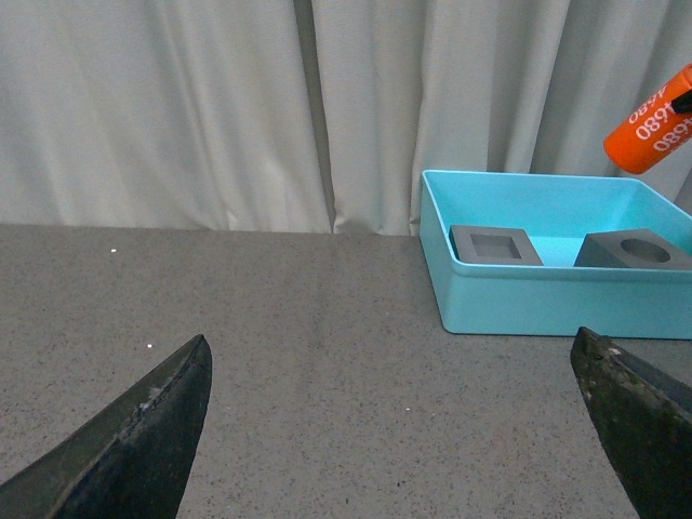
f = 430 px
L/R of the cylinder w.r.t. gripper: right
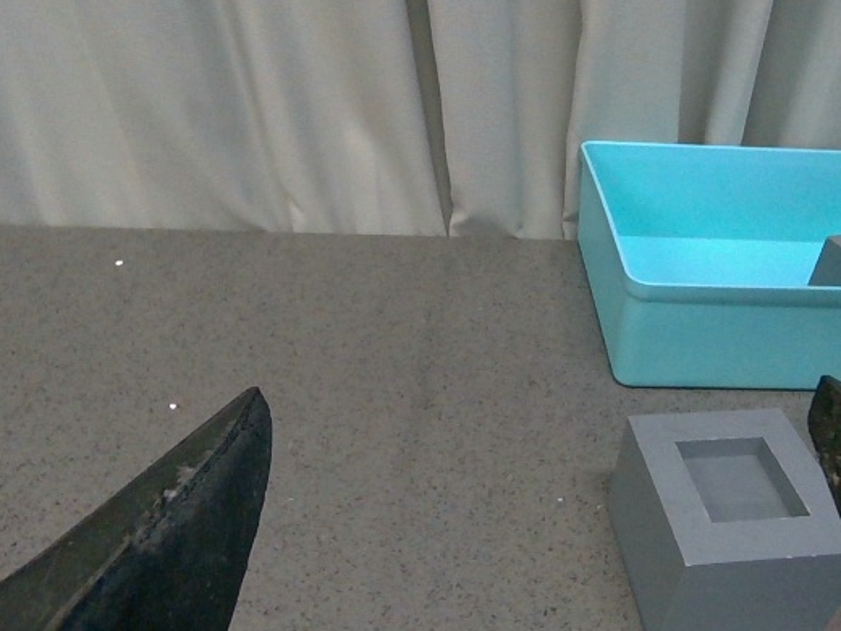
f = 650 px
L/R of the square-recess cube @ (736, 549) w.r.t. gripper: right
